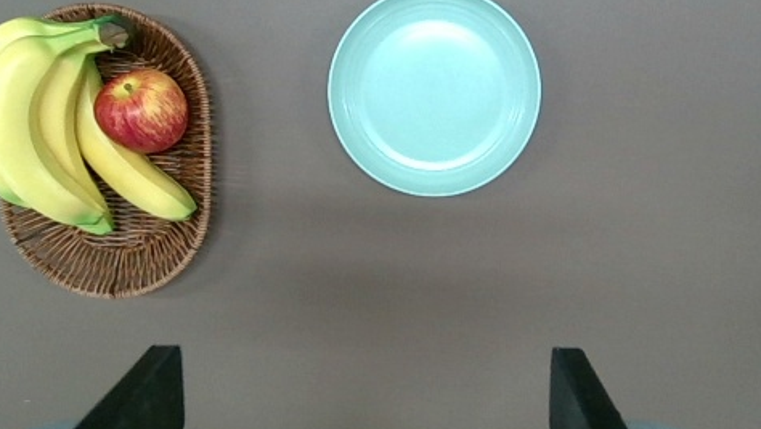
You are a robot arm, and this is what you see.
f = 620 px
which is narrower irl: the red-yellow apple at (140, 106) or the mint-green plate at (432, 79)?
Answer:
the red-yellow apple
To be placed on the mint-green plate at (432, 79), does the brown wicker basket at (148, 251) have to go down or up in the frame?
Answer:
up
If the mint-green plate at (432, 79) were picked up and set down at the red-yellow apple at (140, 106), which way would it have moved across the image: left or right?
Answer:
left
The mint-green plate at (432, 79) is the target. Which way does the brown wicker basket at (148, 251) have to move in the image to reach it, right or left?
Answer:
right
With the brown wicker basket at (148, 251) as the fixed target, is the red-yellow apple at (140, 106) moved down or up in the image?
Answer:
down
